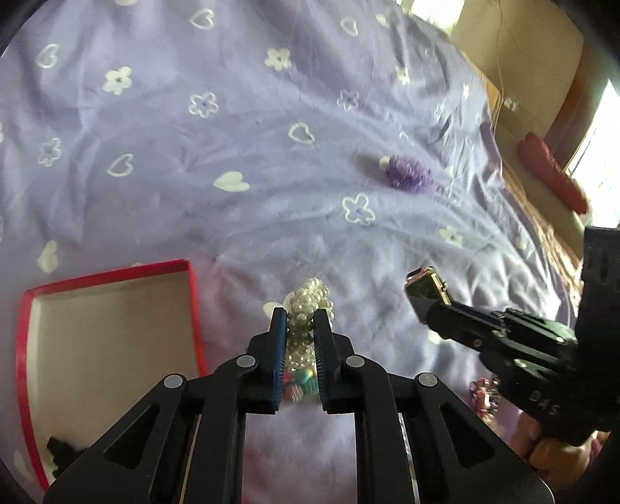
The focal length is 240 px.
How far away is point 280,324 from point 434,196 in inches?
13.24

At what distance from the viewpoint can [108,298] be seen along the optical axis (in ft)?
0.518

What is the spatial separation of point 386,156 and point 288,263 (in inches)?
10.44

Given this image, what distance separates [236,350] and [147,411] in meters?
0.116

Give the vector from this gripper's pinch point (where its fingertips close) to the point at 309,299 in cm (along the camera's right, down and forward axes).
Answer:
(0.6, -1.2, -0.6)

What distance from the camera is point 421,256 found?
24.0 cm

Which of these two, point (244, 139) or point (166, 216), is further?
point (244, 139)

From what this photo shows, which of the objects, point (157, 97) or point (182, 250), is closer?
point (182, 250)

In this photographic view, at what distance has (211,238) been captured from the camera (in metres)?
0.203

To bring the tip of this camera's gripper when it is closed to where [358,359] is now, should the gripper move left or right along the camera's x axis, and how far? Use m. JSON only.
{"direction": "right", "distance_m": 0.022}

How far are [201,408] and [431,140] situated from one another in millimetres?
579

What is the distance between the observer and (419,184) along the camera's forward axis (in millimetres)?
298

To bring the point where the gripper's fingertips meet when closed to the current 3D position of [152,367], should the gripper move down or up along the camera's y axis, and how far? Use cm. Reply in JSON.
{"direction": "down", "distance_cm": 4.9}

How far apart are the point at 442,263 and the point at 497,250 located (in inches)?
5.74

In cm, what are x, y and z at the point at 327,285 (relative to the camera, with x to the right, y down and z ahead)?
(2.5, 2.6, 20.4)

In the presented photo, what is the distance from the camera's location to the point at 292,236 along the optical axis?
0.220m

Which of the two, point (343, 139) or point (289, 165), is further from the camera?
point (343, 139)

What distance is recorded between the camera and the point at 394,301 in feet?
0.686

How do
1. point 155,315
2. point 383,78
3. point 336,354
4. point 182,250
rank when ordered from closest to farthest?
point 336,354
point 155,315
point 182,250
point 383,78

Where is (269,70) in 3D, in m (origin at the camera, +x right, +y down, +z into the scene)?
(-0.045, -0.285, 0.287)

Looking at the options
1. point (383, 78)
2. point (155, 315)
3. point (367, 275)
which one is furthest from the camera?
point (383, 78)

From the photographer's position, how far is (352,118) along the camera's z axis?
36.0 cm

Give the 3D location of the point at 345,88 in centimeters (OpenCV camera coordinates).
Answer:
(8.0, -28.6, 33.2)

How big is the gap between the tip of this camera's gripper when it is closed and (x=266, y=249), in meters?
0.092

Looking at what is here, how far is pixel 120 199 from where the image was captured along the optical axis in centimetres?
19.8

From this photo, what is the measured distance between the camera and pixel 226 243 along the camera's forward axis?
0.667ft

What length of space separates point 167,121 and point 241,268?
0.764 ft
